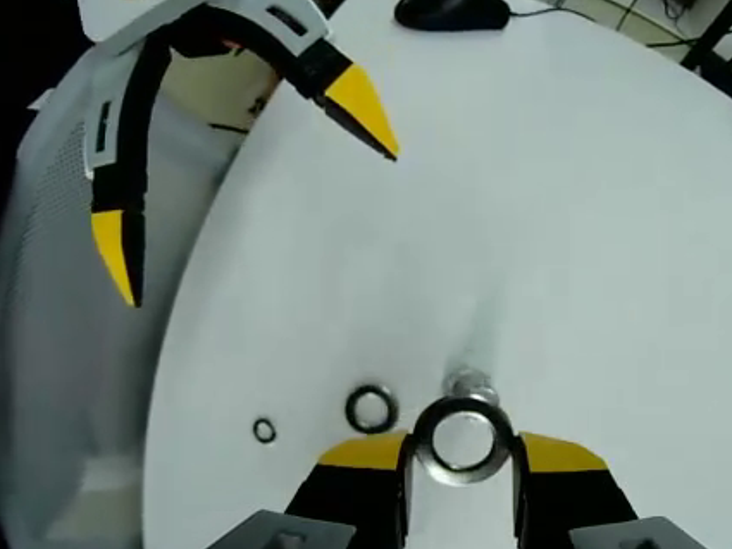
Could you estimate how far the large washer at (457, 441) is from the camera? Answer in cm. 21.7
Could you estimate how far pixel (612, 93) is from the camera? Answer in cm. 25.1
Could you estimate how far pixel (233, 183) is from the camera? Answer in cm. 28.2
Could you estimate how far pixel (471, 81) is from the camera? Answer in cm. 27.1
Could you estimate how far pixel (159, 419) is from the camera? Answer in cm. 25.3
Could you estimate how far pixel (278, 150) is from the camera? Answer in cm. 28.2
